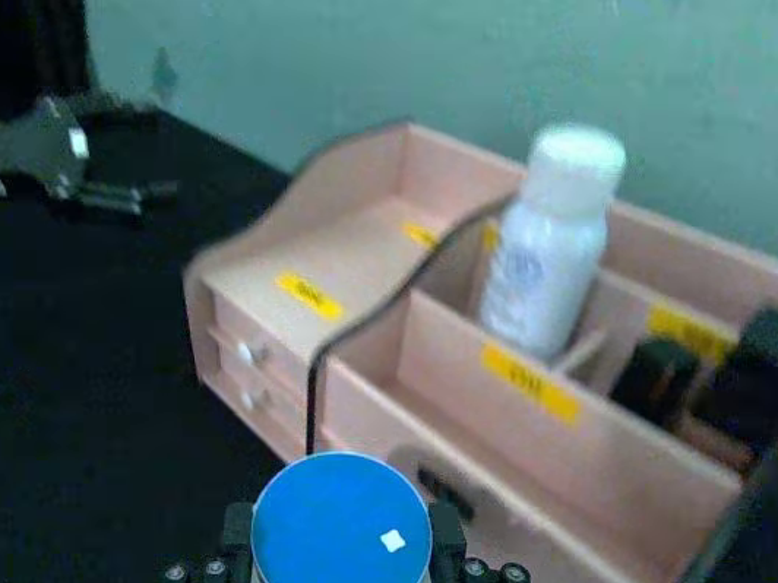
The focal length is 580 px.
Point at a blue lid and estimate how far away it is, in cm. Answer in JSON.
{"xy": [341, 526], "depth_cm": 15.0}
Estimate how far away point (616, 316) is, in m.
0.277
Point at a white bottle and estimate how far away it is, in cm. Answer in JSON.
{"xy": [543, 269], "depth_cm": 24.2}
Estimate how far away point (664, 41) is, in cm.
34.0
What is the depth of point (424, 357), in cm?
30.5
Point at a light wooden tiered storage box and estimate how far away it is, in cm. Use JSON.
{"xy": [335, 336], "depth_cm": 28.0}
